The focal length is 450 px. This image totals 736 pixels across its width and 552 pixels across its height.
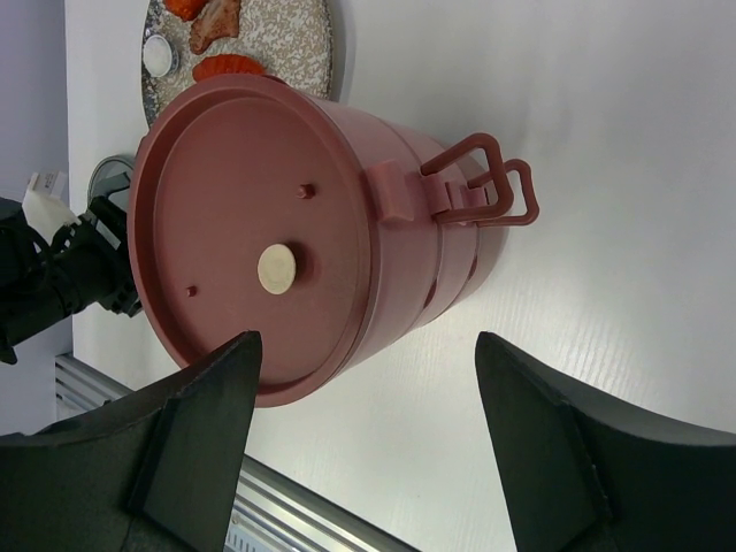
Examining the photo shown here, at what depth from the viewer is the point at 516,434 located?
0.356ft

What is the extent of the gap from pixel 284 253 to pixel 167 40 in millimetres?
434

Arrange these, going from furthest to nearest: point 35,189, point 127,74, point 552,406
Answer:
point 127,74 > point 35,189 > point 552,406

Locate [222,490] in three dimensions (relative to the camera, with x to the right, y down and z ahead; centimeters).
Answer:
(-3.7, 5.2, 11.0)

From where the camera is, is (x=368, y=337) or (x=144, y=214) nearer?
(x=368, y=337)

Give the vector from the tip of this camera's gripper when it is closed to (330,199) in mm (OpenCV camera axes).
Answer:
(-15, -52, 29)

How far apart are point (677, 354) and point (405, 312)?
0.235 m

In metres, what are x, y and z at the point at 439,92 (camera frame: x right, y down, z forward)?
(0.056, -0.158, 0.376)

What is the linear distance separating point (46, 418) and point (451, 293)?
0.842 meters

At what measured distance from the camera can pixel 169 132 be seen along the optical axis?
211 mm

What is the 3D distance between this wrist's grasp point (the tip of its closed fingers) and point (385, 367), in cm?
30.1

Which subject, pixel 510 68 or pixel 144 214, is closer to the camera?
pixel 144 214

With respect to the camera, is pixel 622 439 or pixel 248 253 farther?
pixel 248 253

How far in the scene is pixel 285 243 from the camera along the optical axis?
0.193m

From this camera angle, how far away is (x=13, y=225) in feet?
1.138

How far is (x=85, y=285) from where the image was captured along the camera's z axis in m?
0.419

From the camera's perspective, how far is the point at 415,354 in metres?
0.424

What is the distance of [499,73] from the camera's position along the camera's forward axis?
1.153 feet

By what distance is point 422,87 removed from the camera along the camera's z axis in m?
0.383

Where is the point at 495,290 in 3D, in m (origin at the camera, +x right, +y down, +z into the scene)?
(0.103, 0.008, 0.378)

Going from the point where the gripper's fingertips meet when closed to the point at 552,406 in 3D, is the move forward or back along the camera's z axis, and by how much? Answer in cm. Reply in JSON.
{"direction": "back", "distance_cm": 6.3}

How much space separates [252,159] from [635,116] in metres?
0.271

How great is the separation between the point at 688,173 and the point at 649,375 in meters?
0.147

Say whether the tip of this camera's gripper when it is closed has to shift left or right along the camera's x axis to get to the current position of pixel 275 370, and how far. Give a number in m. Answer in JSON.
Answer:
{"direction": "left", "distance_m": 0.043}

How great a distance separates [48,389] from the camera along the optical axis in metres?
0.775

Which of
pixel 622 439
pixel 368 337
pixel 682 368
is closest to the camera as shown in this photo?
pixel 622 439

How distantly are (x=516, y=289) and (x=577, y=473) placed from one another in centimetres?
30.6
